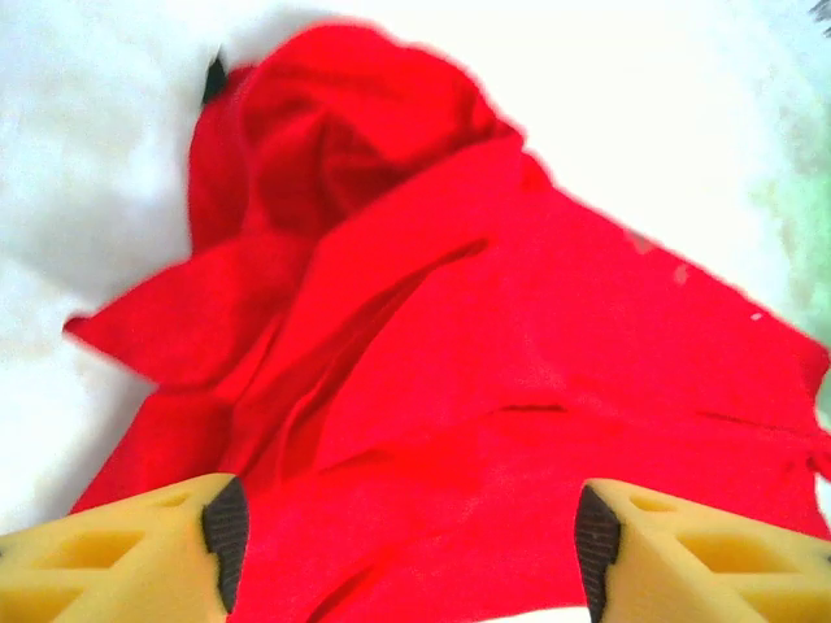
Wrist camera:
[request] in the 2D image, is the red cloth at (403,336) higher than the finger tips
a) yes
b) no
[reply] a)
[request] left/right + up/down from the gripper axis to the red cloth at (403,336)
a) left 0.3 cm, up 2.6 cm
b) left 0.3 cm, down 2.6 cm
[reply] b)
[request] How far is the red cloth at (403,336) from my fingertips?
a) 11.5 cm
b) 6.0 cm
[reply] a)
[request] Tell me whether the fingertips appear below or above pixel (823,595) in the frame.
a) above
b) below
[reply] a)
